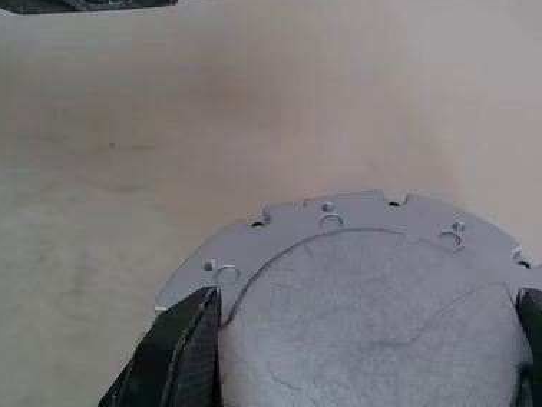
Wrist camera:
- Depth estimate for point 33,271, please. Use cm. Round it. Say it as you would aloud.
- sixteen centimetres
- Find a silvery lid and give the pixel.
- 330,217
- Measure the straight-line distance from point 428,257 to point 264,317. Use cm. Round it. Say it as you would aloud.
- three centimetres
